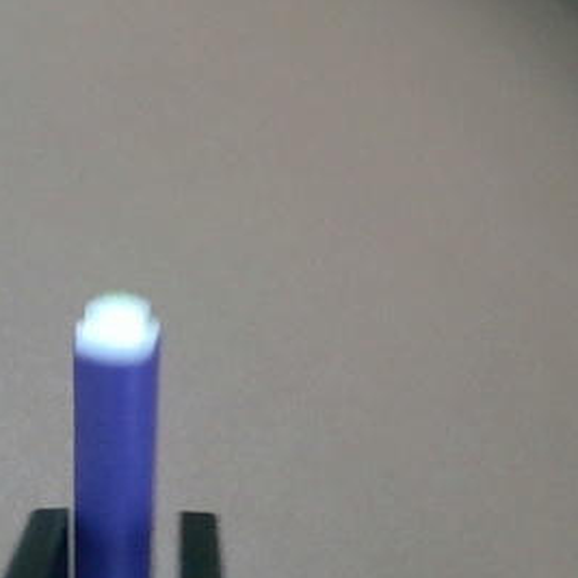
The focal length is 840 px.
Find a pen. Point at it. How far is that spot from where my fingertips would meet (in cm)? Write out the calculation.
Where the fingertips would meet: pixel (122, 562), depth: about 16.4 cm
Pen: pixel (117, 520), depth: about 14.7 cm
Forward = object depth - fingertip depth = 14.7 - 16.4 = -1.7 cm
Right of the fingertips: about 0.0 cm
Down from the fingertips: about -1.4 cm
Straight-line distance = sqrt(forward^2 + right^2 + down^2) = sqrt((-1.7)^2 + 0.0^2 + (-1.4)^2) = 2.2 cm
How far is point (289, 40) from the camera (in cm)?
44.7
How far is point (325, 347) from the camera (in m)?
0.348
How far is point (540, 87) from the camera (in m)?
0.457
